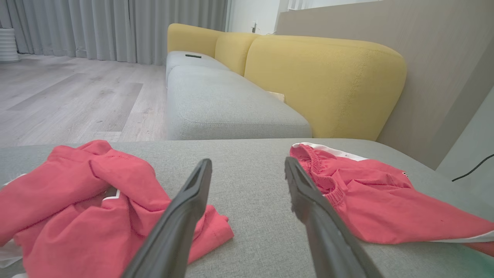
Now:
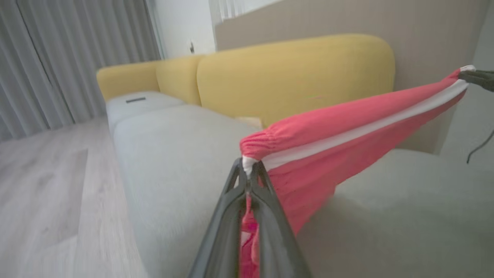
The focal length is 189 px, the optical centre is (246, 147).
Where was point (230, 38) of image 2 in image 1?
[288, 28]
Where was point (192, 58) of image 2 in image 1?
[250, 35]
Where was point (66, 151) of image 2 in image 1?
[126, 79]
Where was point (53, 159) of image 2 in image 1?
[114, 81]
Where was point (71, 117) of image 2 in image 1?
[135, 58]
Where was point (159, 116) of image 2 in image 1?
[208, 70]
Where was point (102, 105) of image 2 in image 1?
[164, 55]
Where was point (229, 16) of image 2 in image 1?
[295, 7]
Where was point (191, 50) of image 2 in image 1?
[253, 30]
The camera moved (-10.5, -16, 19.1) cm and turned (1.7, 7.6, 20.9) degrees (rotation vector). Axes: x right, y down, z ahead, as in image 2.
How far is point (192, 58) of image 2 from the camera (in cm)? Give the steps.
Same point in image 1: (250, 35)
Lens distortion: small
Without the rotation = (250, 35) rotated by (-1.7, -7.6, -20.9) degrees = (186, 51)
Shift in y = 51 - 58 = -7 px, too small to triangulate
Depth by eye ~ 142.6 cm
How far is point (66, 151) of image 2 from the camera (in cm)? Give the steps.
Same point in image 1: (126, 79)
Lens distortion: too large to triangulate
Depth by eye ~ 170.5 cm
